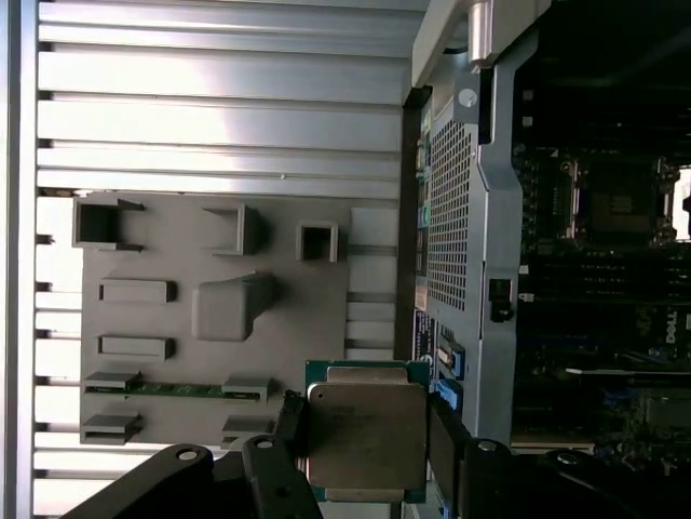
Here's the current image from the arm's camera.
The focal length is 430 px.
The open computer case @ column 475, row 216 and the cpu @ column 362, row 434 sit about 0.115 m from each other.
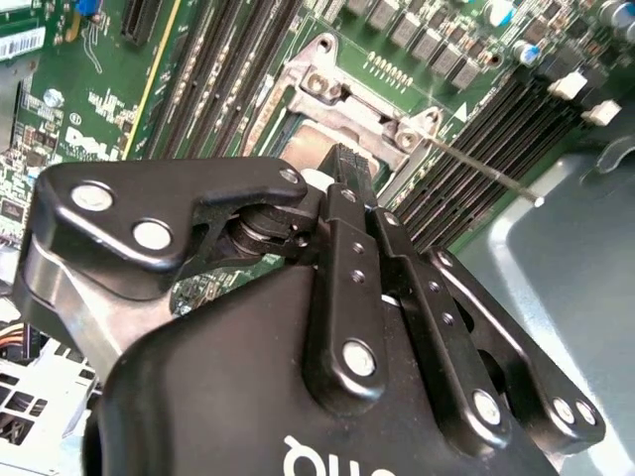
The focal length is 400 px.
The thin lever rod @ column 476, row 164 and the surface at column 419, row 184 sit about 0.028 m from each other.
